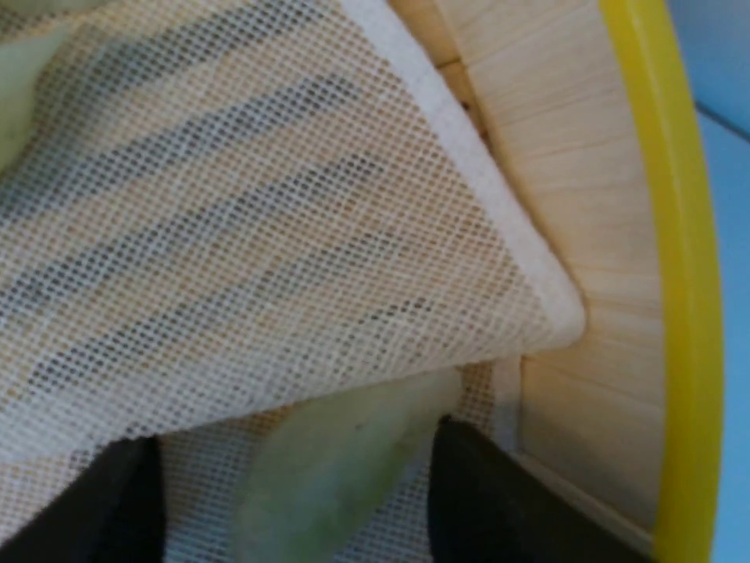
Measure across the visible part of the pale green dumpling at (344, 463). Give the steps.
True size ≈ 2.2 cm
Endpoints: (291, 409), (384, 503)
Apparent size = √((384 - 291)² + (503 - 409)²) = 132 px
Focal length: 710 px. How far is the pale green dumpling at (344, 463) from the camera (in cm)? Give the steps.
Depth = focal length × true size / apparent size = 710 × 2.2 / 132 = 11.8 cm
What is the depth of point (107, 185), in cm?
11.3
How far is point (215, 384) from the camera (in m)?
0.115
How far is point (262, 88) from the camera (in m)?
0.115
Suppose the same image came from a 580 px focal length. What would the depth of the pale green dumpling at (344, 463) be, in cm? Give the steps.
Depth = focal length × true size / apparent size = 580 × 2.2 / 132 = 9.7 cm
